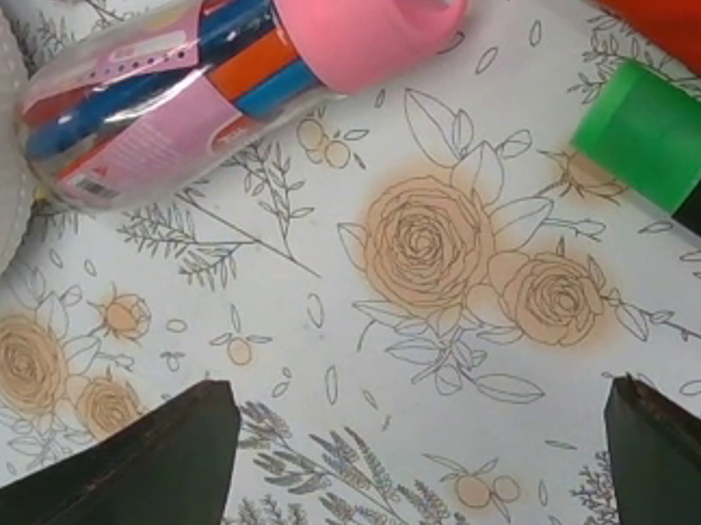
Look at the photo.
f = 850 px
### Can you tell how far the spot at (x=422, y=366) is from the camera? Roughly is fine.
26 cm

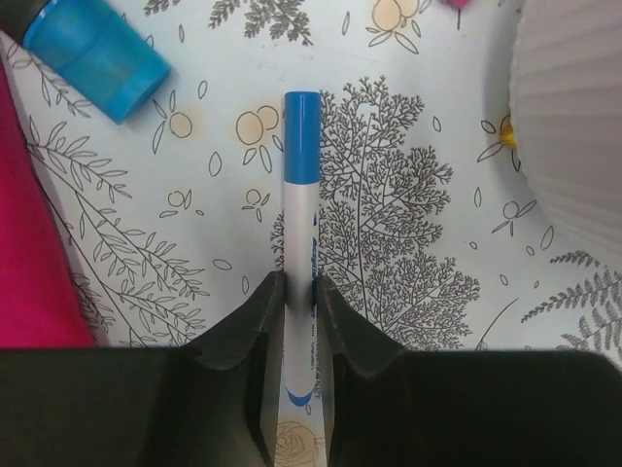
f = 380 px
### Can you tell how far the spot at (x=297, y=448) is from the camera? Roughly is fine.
18 cm

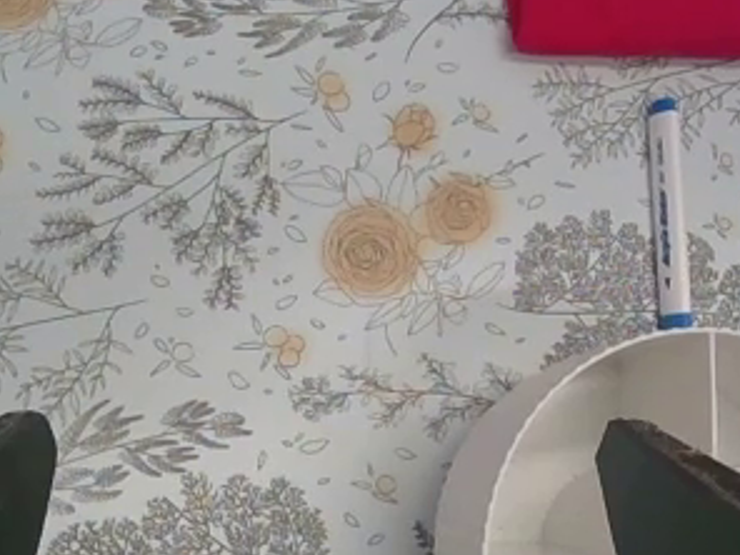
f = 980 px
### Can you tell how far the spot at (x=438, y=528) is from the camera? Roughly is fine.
35 cm

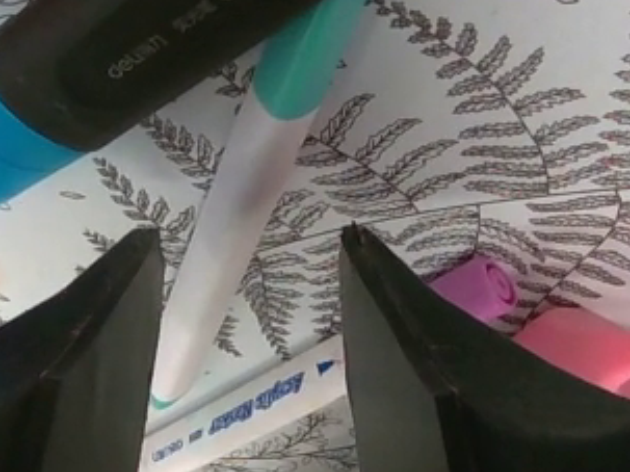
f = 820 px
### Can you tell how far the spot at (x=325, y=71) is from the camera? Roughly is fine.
13 cm

